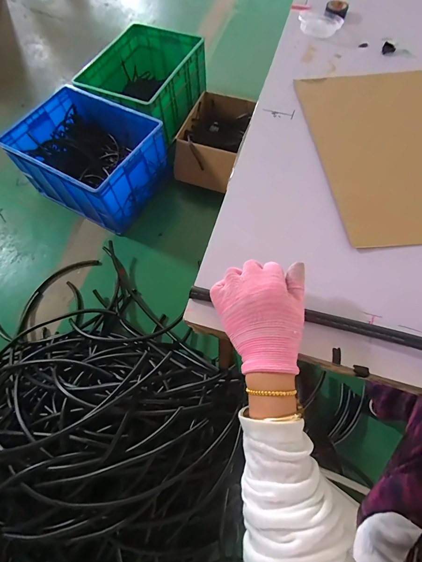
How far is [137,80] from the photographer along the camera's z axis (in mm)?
1569

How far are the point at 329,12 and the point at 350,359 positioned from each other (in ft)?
2.31

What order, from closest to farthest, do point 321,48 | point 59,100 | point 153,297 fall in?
point 321,48, point 153,297, point 59,100

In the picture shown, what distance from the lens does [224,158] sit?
114.9 cm

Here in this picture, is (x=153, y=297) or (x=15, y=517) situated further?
(x=153, y=297)

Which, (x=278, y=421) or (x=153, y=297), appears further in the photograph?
(x=153, y=297)

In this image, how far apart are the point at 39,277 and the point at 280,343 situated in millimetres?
1129

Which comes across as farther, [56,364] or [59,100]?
[59,100]

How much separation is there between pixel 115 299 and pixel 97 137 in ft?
2.47

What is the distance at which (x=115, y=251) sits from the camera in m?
1.15

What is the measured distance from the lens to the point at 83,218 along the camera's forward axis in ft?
4.06

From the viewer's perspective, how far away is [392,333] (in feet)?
1.08

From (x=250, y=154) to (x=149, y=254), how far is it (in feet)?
2.56

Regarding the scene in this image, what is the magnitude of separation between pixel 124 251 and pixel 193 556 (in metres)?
0.95

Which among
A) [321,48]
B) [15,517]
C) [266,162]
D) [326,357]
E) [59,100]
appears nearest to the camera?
[326,357]

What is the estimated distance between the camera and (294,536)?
9.58 inches

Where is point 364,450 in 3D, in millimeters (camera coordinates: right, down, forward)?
(457, 505, 879)

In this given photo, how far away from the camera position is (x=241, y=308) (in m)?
0.32

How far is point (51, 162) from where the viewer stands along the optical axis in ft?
4.18

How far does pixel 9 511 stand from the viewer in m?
0.68

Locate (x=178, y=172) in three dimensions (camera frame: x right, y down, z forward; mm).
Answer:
(-132, -449, 1216)

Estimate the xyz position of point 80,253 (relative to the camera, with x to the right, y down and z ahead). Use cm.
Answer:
(-53.1, -11.1, 119.7)

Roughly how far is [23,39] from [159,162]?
1664 mm
